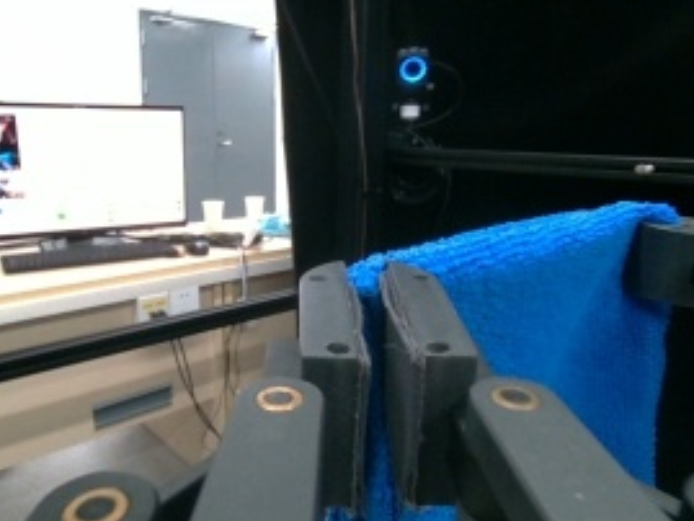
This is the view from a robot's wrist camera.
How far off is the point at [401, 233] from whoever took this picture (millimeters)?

Around 1448 mm.

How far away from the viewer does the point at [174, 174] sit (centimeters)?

Around 167.9 cm.

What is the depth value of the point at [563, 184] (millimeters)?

Around 1155 mm.

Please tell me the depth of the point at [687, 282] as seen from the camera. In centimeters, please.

Around 17.8 cm.

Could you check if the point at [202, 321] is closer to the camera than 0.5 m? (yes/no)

No.

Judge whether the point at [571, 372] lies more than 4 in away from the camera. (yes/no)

Yes.

